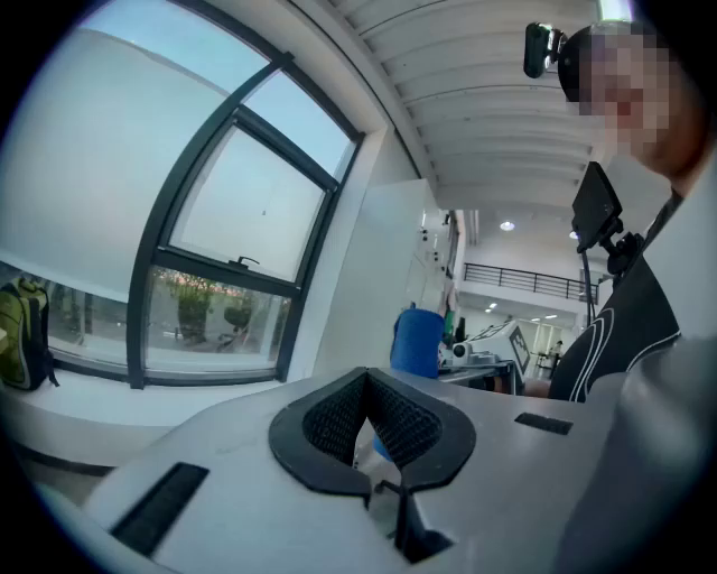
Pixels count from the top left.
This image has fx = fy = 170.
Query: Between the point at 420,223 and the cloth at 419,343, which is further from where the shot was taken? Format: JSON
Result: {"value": "point at 420,223"}
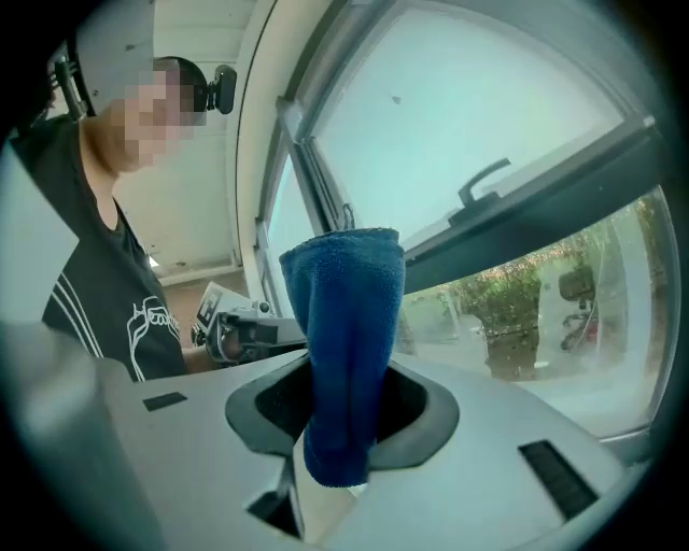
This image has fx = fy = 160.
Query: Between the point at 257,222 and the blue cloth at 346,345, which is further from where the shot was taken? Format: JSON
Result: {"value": "point at 257,222"}
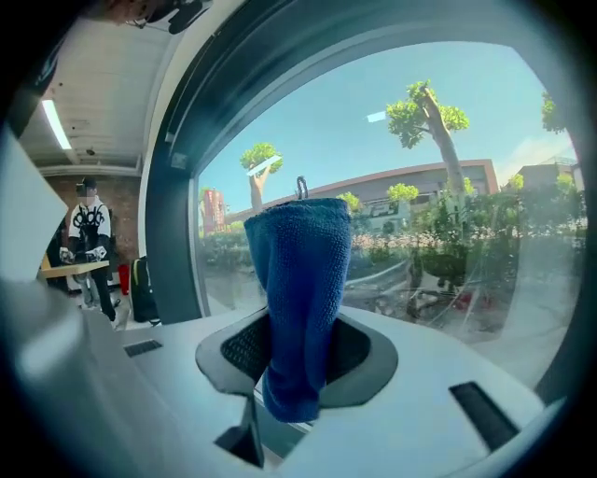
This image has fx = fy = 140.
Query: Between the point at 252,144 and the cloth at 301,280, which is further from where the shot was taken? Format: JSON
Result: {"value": "point at 252,144"}
